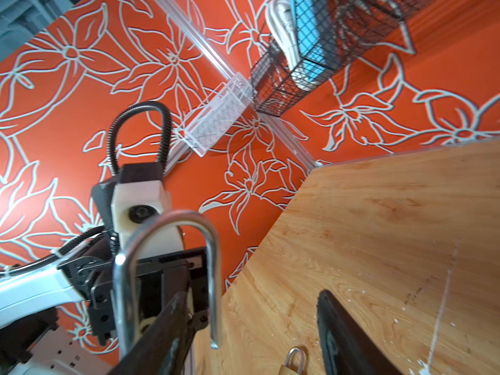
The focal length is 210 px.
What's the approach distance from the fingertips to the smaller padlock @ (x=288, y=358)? approx. 0.136 metres
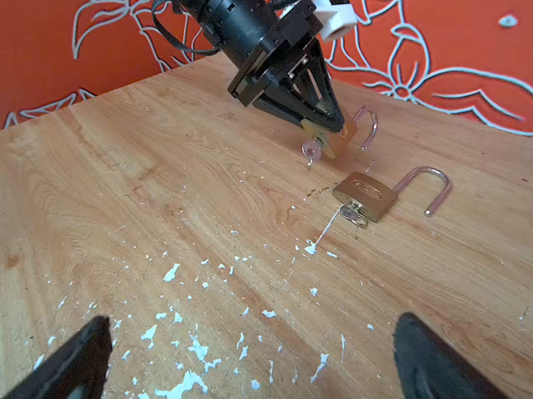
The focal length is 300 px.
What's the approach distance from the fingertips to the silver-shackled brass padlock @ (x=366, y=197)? approx. 0.214 metres
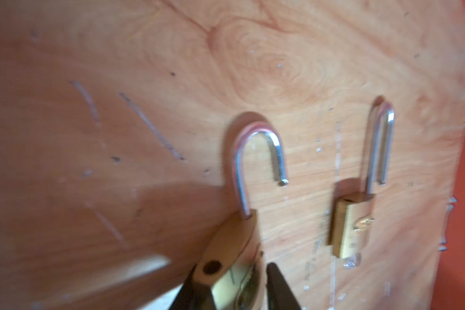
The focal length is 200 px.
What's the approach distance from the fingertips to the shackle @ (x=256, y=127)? approx. 0.040 metres
